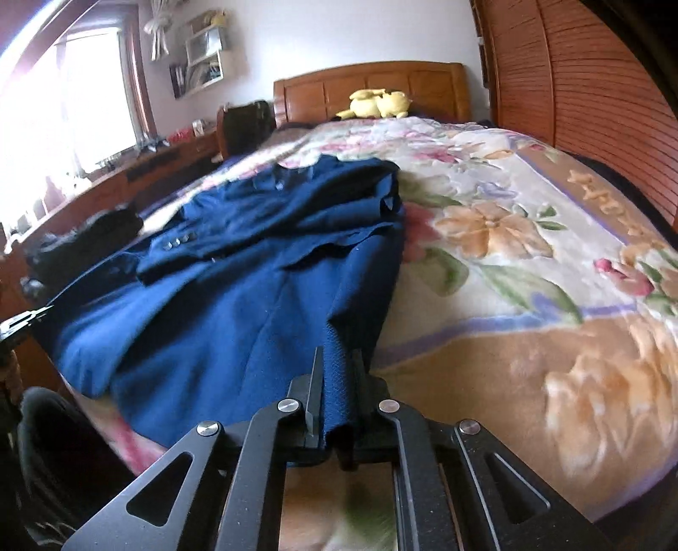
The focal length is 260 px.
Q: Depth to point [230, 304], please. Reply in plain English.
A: It's about 8.6 inches away.
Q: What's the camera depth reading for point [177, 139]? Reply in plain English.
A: It's roughly 57.7 inches from the lens.
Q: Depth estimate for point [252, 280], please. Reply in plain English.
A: It's 9.5 inches away.
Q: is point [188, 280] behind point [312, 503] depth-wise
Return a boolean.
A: True
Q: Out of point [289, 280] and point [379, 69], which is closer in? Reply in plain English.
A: Point [289, 280] is nearer.
